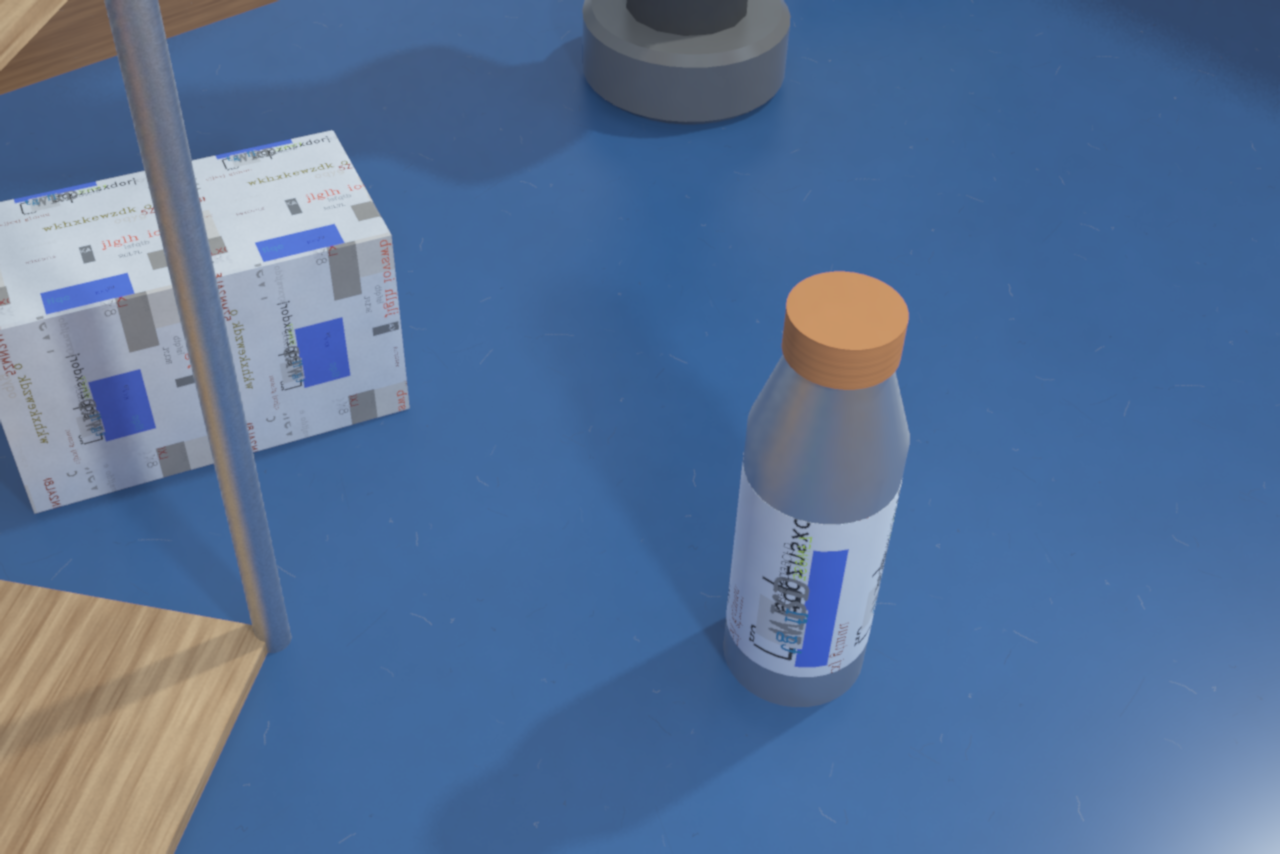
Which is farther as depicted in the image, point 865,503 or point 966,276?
point 966,276

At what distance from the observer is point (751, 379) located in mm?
558

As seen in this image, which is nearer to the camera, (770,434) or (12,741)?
(770,434)

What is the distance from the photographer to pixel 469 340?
569 millimetres

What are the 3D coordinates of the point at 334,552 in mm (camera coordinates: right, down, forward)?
(-98, 40, 492)

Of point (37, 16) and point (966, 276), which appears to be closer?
point (37, 16)

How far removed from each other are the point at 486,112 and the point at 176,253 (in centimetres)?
34.0

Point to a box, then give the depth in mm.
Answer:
(123, 336), 469 mm

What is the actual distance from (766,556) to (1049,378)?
196 millimetres

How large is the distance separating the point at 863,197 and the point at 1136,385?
0.14 metres

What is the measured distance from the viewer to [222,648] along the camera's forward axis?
457 mm

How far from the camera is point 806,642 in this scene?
432 millimetres

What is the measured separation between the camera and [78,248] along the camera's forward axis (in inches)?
18.76

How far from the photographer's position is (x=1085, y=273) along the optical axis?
1.996ft

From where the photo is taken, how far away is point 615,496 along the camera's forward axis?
0.51 metres

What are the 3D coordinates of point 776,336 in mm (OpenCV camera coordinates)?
(51, -34, 575)

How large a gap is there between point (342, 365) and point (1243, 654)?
304 millimetres

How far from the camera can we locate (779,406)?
0.39m
